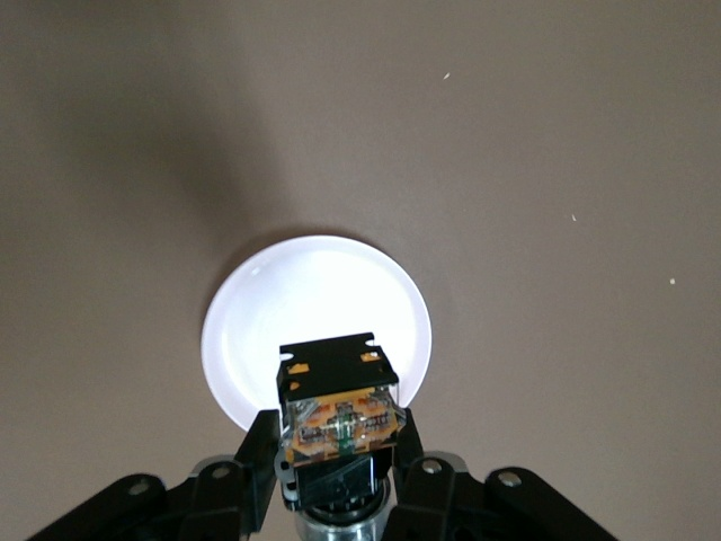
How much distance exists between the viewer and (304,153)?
13.13 inches

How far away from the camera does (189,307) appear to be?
34.3 centimetres

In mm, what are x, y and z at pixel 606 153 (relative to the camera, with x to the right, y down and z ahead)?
(211, -103, 375)

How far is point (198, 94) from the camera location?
0.31 m

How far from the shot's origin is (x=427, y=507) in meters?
0.09

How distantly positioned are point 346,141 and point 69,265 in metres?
0.23

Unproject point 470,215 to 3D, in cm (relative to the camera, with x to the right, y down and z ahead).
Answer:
(9.0, -4.7, 36.6)

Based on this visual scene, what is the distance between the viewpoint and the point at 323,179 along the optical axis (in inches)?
13.39

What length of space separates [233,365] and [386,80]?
25.6 cm

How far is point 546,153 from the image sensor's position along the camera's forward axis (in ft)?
1.20

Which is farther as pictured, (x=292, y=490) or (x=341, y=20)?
(x=341, y=20)

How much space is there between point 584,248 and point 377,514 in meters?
0.33

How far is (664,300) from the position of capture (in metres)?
0.42

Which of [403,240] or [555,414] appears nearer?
[403,240]

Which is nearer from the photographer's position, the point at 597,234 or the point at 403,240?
the point at 403,240

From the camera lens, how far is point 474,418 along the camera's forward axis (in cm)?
41.0

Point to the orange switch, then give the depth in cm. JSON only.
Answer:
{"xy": [337, 414], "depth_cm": 12.7}

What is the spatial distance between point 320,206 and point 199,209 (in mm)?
91
